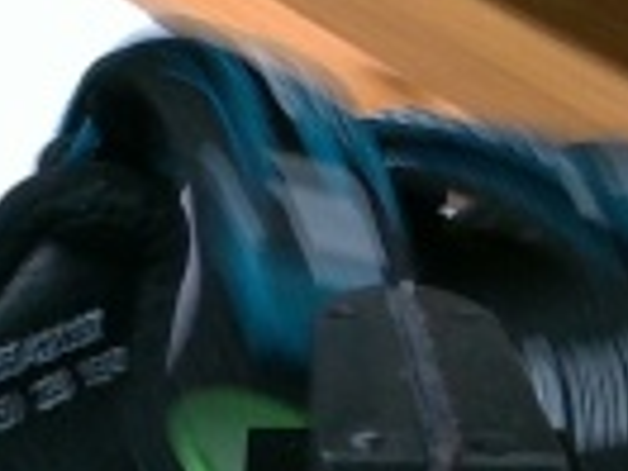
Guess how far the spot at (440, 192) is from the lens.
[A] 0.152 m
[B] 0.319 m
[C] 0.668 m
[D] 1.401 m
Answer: A
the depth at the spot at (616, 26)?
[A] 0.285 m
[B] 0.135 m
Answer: A
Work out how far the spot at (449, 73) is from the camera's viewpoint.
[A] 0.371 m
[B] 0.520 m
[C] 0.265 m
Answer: C
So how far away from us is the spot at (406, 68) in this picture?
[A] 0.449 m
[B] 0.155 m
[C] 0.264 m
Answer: C
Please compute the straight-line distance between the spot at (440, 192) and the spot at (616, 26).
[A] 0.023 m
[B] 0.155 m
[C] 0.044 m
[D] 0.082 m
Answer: B
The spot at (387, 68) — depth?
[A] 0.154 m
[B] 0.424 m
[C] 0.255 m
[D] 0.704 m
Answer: C
